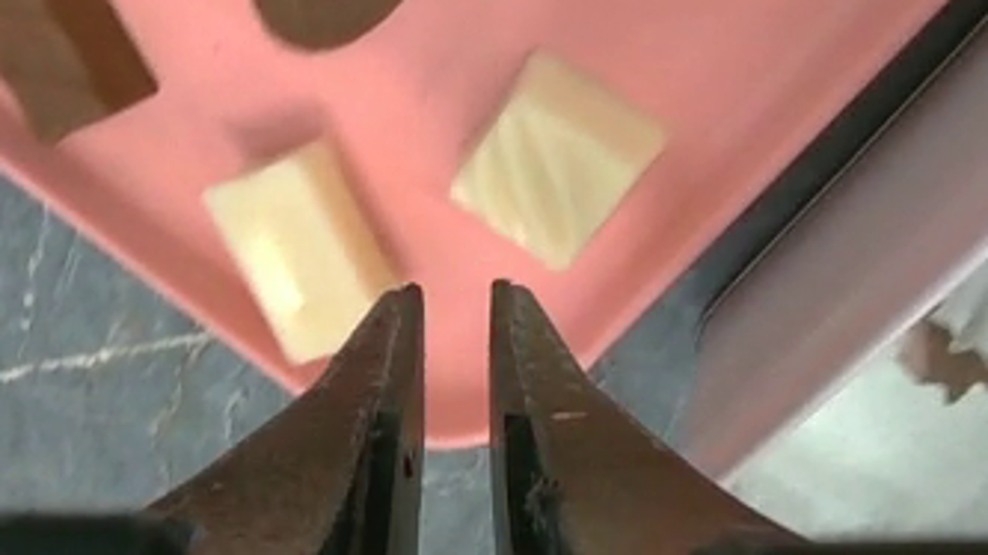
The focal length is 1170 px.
How wide is the white square at <562, 161> from the gripper's point of view? Reply in plain English.

Probably around 22 millimetres.

Judging from the image, how far is the white block at <298, 247> from the white square at <562, 161>? Reply in plain English.

Around 50 millimetres.

At what distance from the camera does the white square at <562, 161> appear? Reply in plain English.

About 179 millimetres from the camera.

